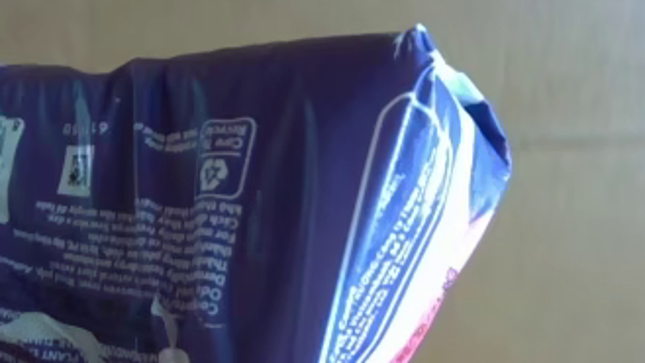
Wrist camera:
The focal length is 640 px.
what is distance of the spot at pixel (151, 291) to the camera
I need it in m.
0.095 m.

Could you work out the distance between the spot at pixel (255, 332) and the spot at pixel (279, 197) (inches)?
0.7 in.

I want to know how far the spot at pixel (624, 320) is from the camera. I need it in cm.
31.7 cm.

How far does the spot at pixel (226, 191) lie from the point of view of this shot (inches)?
3.5 in.

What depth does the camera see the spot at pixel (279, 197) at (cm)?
8.6 cm.

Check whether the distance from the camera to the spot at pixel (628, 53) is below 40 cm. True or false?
True.

